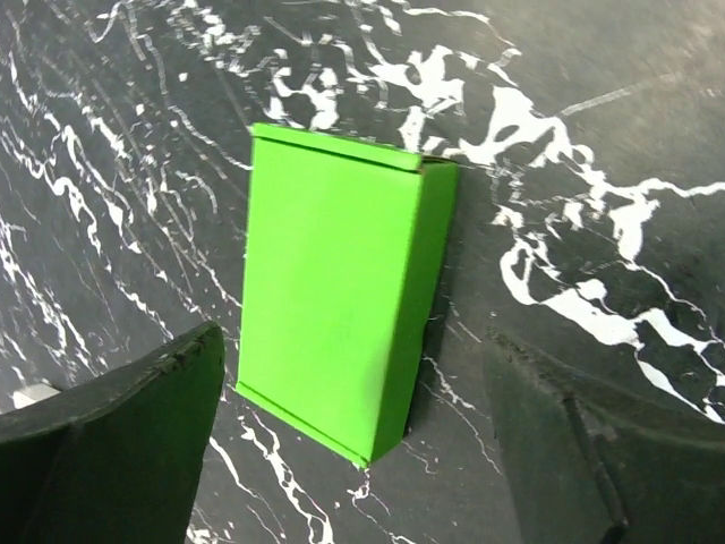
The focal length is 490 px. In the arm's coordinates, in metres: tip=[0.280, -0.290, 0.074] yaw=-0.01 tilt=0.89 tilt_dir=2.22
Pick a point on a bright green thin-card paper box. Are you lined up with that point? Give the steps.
Bright green thin-card paper box: pixel (351, 198)
Spot straight below the gripper: (418, 305)
Offset right in the image ≈ -0.023 m
Offset up in the image ≈ 0.038 m
Image right, in the arm's axes = (cos(yaw), sin(yaw)) = (cos(-0.01), sin(-0.01)) = (1.000, -0.010)
Image up, in the arm's axes = (-sin(yaw), cos(yaw)) = (0.010, 1.000)
Move = offset right × image right + offset up × image up = -0.023 × (1.000, -0.010) + 0.038 × (0.010, 1.000) = (-0.023, 0.038) m
Goal = tip + move = (0.280, -0.290) + (-0.023, 0.038) = (0.257, -0.252) m
Distance to move = √((-0.023)² + 0.038²) = 0.044 m
Lined up (within 0.02 m)? 0.044 ≥ 0.02, so no
